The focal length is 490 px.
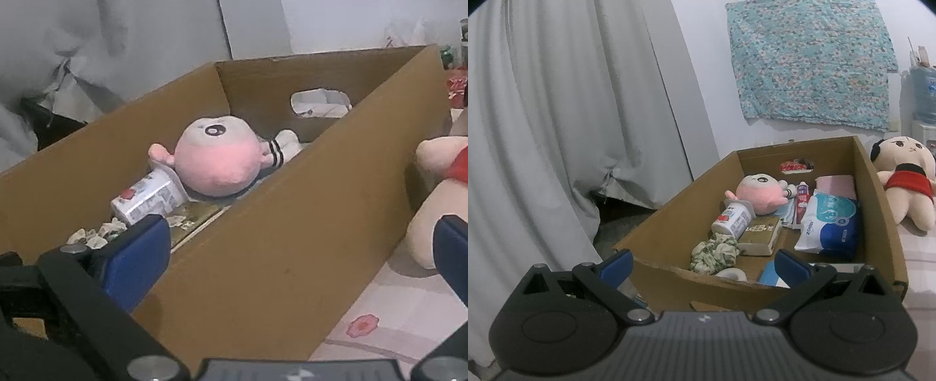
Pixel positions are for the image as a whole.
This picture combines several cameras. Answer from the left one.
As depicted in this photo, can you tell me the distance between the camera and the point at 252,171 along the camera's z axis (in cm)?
43.9

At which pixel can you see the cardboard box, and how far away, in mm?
(294,272), 248 mm

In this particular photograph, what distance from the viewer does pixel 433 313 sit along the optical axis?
0.268 meters

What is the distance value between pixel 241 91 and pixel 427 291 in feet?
1.100

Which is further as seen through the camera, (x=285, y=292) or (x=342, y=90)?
(x=342, y=90)

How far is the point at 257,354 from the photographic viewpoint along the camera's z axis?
0.233 meters

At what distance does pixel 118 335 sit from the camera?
7.2 cm

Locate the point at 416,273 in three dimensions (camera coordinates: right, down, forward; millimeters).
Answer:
(114, 55, 300)

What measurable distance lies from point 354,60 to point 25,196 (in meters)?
0.317

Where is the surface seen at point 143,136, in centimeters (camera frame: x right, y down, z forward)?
(-9.2, -5.3, 49.8)

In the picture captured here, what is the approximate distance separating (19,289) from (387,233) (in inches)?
10.41

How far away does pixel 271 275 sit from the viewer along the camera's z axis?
0.236 meters

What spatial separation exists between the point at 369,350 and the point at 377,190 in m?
0.098

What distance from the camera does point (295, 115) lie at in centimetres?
50.7

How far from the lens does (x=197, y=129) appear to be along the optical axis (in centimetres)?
45.8

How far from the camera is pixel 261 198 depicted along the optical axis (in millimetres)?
226

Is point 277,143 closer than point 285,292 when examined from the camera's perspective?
No
